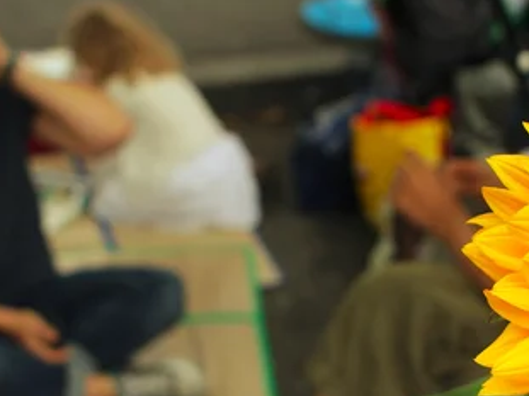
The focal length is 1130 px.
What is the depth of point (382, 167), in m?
2.66
